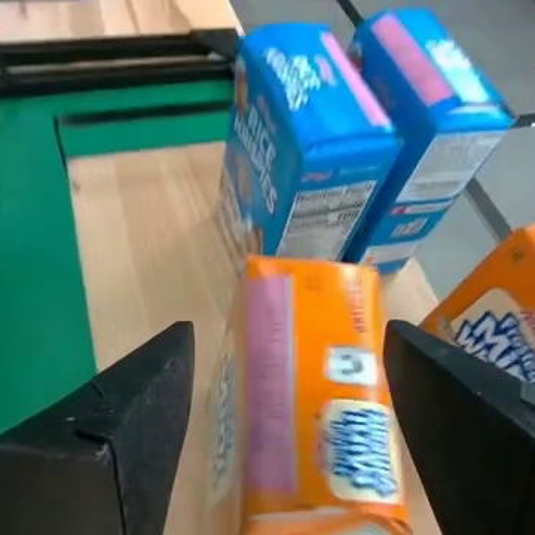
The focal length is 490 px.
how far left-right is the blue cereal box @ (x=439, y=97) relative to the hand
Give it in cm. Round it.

Roughly 6 cm to the right for the blue cereal box @ (x=439, y=97).

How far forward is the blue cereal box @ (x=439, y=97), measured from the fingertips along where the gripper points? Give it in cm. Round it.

Roughly 10 cm.

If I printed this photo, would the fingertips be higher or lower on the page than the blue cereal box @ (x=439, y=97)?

In the photo, the fingertips appear lower than the blue cereal box @ (x=439, y=97).

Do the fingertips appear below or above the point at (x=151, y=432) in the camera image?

The fingertips appear above the point at (x=151, y=432) in the camera image.

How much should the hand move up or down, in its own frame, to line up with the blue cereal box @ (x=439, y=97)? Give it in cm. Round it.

The up/down move of the end effector in its own frame that lines it up with the blue cereal box @ (x=439, y=97) is 5 cm up.

